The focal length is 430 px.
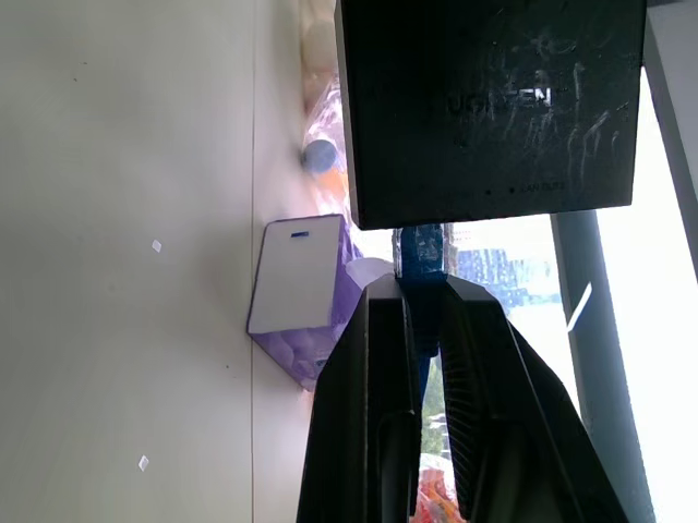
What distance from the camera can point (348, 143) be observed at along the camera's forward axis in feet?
0.246

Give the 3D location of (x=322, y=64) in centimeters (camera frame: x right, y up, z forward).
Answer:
(-2.3, 21.4, 46.5)

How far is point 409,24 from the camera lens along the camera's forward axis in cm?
6.6

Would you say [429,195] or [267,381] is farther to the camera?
[267,381]

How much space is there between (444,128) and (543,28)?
2.1 centimetres

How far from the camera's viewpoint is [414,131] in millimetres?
71

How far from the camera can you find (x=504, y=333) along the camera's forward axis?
0.068 meters

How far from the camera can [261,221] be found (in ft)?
1.012

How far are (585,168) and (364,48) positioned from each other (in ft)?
0.134

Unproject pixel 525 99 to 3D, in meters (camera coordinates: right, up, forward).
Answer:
(0.029, 0.026, 0.068)

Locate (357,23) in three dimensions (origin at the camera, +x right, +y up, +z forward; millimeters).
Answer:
(2, 37, 66)

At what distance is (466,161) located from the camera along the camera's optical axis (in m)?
0.072

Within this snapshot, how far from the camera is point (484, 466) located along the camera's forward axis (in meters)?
0.064

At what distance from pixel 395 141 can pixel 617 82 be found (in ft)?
0.119

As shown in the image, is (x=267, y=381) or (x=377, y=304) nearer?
(x=377, y=304)

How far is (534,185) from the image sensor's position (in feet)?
0.234

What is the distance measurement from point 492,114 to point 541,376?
1.65 inches

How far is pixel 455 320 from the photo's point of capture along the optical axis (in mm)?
73

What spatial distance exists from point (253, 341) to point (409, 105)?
0.229m

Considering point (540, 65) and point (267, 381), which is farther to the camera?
point (267, 381)
